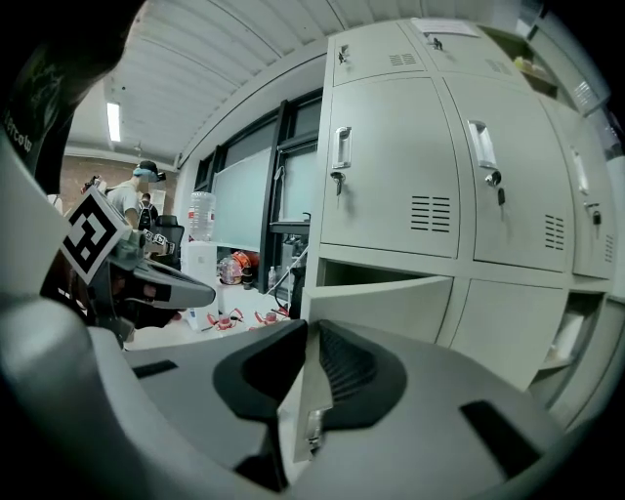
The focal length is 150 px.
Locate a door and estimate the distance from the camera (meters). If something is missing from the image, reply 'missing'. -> (386, 301), 0.12 meters
